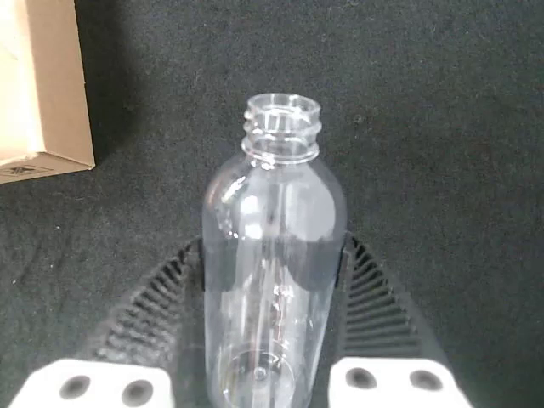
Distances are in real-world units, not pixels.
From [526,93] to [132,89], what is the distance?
22.3 cm

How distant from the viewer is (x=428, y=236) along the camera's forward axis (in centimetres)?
21.4

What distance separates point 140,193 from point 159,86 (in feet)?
0.206

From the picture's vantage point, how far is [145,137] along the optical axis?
223 millimetres

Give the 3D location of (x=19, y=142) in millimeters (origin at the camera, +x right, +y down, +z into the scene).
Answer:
(-145, -33, 226)

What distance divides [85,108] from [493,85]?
0.756 feet

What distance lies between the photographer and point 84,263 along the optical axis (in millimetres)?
221

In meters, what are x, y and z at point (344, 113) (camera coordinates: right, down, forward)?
(0.044, -0.049, 0.219)

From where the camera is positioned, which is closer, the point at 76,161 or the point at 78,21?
the point at 76,161

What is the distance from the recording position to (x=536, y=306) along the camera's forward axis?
0.690 feet

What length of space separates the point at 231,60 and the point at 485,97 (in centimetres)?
14.4

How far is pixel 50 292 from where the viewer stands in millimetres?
221

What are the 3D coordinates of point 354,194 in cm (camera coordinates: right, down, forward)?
(4.9, -0.3, 21.7)

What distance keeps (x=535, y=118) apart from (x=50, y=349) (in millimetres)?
302

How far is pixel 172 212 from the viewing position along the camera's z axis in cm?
22.0

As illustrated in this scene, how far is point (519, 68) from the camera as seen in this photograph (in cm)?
21.6

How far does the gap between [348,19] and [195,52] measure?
0.089m

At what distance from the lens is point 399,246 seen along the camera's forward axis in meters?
0.214

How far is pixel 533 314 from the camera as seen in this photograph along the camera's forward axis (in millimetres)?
210
